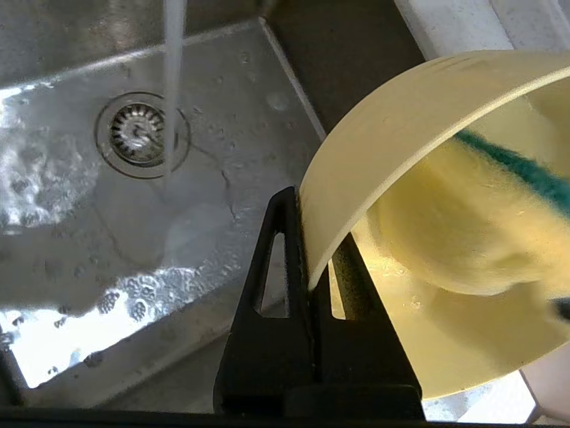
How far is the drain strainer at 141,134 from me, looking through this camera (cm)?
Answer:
49.0 cm.
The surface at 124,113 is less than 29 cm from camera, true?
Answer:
No
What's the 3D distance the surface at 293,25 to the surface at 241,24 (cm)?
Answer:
The distance is about 8.2 cm.
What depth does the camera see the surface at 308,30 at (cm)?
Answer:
Maybe 51.6 cm.
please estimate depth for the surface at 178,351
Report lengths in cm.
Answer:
44.6 cm, roughly.
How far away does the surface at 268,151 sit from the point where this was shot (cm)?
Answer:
The camera is 53.9 cm from the surface at 268,151.
